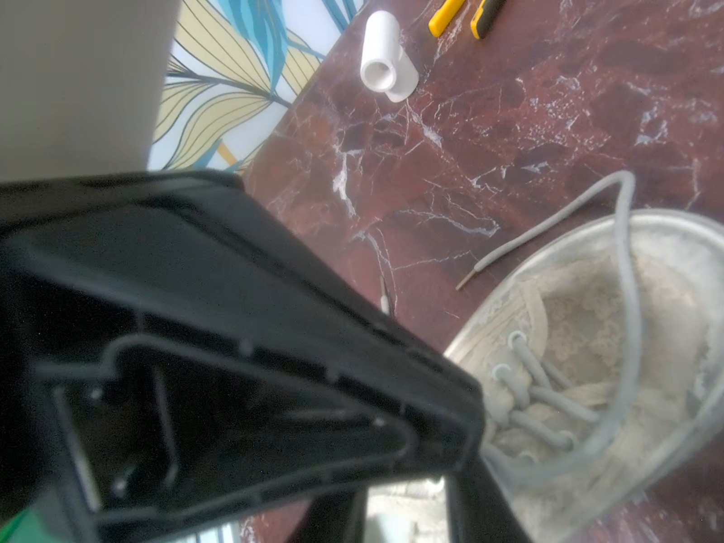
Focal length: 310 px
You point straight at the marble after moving 6.5 inches right and 3.7 inches up.
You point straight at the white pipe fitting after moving 0.7 inches left and 4.4 inches up.
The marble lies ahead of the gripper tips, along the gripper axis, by 5.3 inches.
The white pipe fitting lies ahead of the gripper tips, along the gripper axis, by 10.5 inches.
